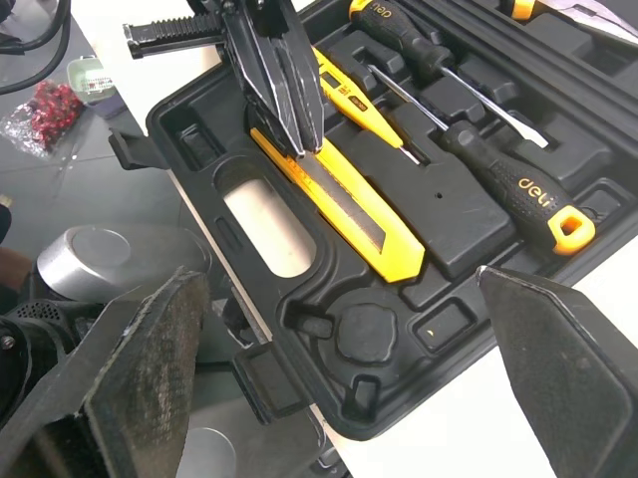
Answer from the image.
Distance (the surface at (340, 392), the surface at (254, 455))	8 inches.
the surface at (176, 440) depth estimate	3 inches.
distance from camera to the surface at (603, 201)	7 inches.
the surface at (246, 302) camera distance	8 inches.
